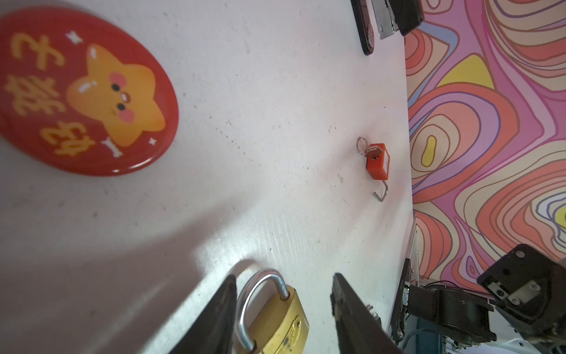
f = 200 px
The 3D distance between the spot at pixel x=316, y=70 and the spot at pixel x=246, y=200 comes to 13.3 cm.
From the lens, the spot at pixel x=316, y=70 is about 18.3 cm away.
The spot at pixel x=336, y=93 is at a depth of 21.6 cm.
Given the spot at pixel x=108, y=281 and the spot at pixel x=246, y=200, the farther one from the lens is the spot at pixel x=246, y=200.
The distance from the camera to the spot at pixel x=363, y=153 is 27.9 cm.
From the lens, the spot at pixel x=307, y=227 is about 17.3 cm away.
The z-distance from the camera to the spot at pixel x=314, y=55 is 18.1 cm.
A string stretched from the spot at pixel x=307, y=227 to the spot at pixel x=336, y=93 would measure 13.7 cm.
